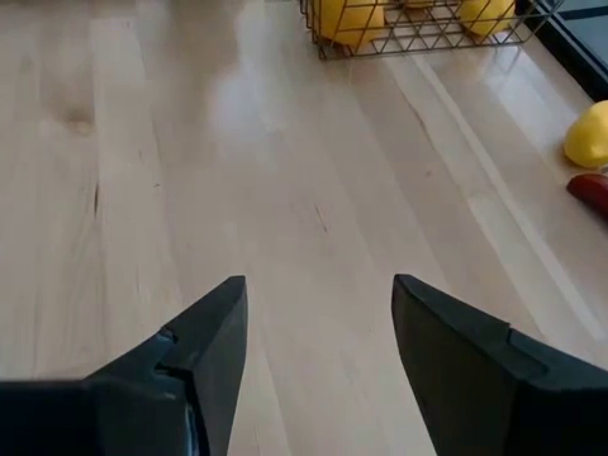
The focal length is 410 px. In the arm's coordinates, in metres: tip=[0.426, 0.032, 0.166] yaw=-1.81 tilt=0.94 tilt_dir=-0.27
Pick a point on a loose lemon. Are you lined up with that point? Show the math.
Loose lemon: pixel (604, 133)
Going straight down, the gripper lands at: (283, 406)
Gap right in the picture: about 0.261 m
Gap up in the picture: about 0.200 m
Picture right, in the arm's axes = (cos(yaw), sin(yaw)) = (cos(-1.81), sin(-1.81)) = (-0.237, -0.972)
Picture up, in the arm's axes = (-sin(yaw), cos(yaw)) = (0.972, -0.237)
Move = gap right * picture right + gap up * picture up = 0.261 * (-0.237, -0.972) + 0.200 * (0.972, -0.237) = (0.133, -0.301) m
Target = tip + move = (0.426, 0.032) + (0.133, -0.301) = (0.559, -0.269) m
Distance to move = sqrt(0.133^2 + (-0.301)^2) = 0.329 m
Lined up (within 0.02 m)? 0.329 >= 0.02, so no
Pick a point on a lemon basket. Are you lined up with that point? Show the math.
Lemon basket: pixel (417, 25)
Going straight down, the gripper lands at: (283, 406)
Gap right in the picture: about 0.150 m
Gap up in the picture: about 0.389 m
Picture right, in the arm's axes = (cos(yaw), sin(yaw)) = (cos(-1.81), sin(-1.81)) = (-0.237, -0.972)
Picture up, in the arm's axes = (-sin(yaw), cos(yaw)) = (0.972, -0.237)
Move = gap right * picture right + gap up * picture up = 0.150 * (-0.237, -0.972) + 0.389 * (0.972, -0.237) = (0.343, -0.238) m
Target = tip + move = (0.426, 0.032) + (0.343, -0.238) = (0.769, -0.206) m
Distance to move = sqrt(0.343^2 + (-0.238)^2) = 0.417 m
Lined up (within 0.02 m)? 0.417 >= 0.02, so no
